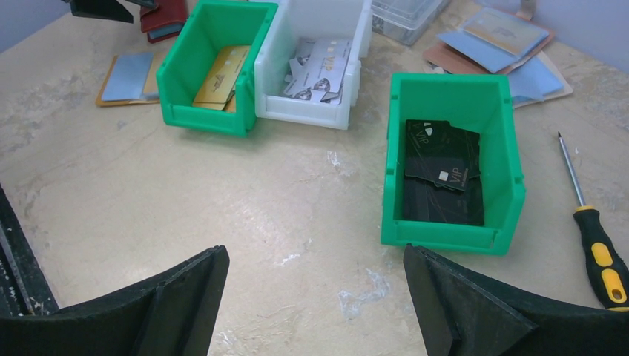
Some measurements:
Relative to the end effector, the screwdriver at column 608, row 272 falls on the right.
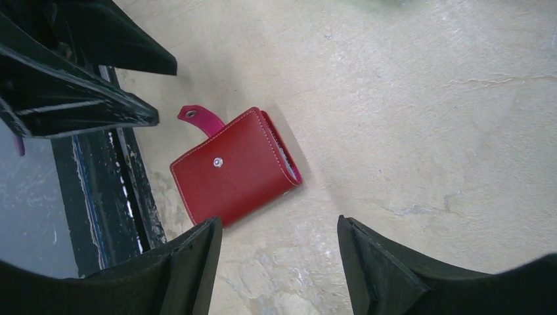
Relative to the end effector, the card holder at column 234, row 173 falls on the left.
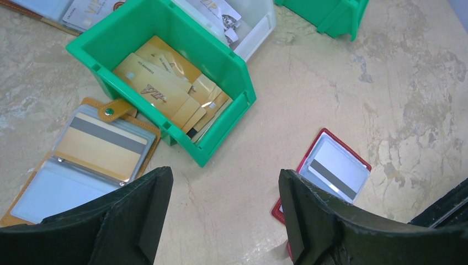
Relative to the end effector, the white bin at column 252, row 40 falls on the right.
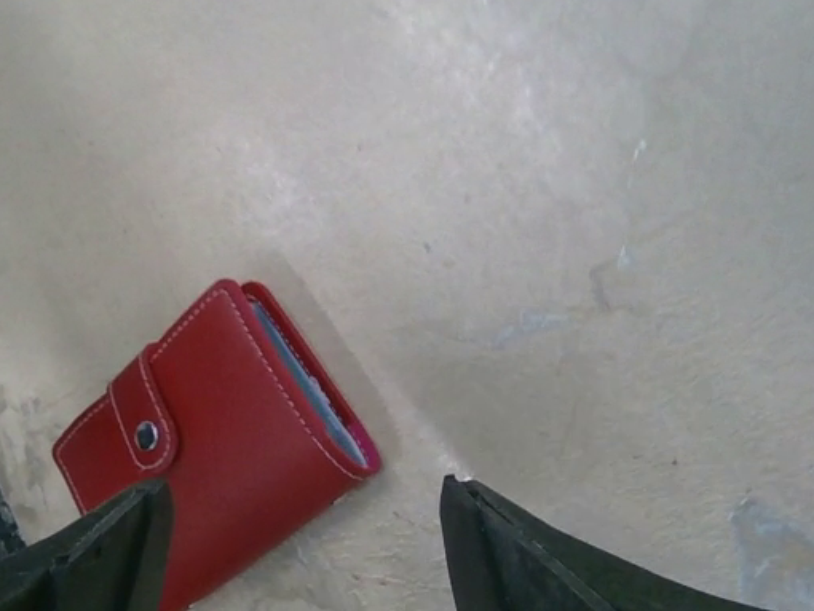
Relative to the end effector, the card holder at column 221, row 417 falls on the left.
